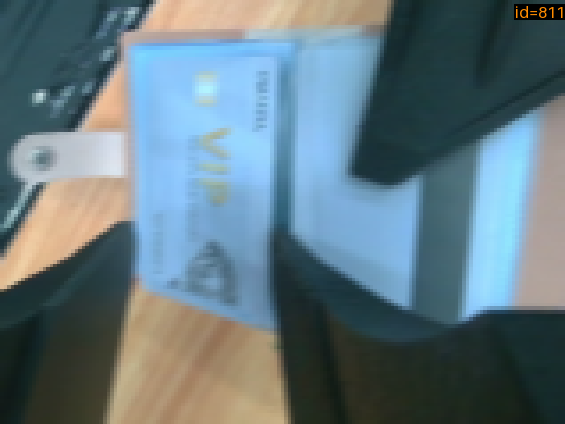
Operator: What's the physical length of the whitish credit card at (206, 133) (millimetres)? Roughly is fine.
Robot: 84
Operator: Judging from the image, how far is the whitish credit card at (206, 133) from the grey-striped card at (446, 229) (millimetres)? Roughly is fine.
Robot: 79
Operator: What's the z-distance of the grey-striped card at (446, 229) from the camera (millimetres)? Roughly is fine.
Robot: 119
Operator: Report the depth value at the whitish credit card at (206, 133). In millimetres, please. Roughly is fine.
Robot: 156
